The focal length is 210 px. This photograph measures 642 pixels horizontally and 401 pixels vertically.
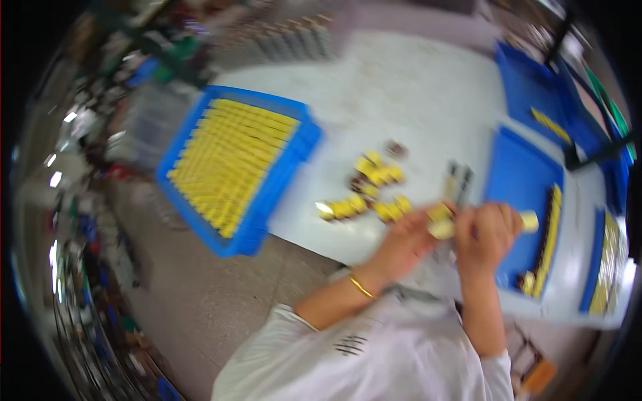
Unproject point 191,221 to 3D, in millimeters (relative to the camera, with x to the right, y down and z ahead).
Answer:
(-324, 25, 408)

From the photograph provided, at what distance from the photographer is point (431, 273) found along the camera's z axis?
33.0 centimetres

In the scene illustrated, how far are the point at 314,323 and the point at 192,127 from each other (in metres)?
0.625

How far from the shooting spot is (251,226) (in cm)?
37.6

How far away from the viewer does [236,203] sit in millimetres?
411

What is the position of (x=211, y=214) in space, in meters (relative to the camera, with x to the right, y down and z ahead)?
(-0.270, 0.009, 0.419)

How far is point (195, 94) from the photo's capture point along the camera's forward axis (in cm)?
48.7

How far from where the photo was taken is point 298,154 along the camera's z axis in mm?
394

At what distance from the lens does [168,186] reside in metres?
0.480

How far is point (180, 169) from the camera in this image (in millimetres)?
489

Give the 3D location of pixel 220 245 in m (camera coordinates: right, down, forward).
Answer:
(-0.218, 0.071, 0.372)

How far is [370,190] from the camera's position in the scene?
35.0cm

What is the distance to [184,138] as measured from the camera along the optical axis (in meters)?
0.498
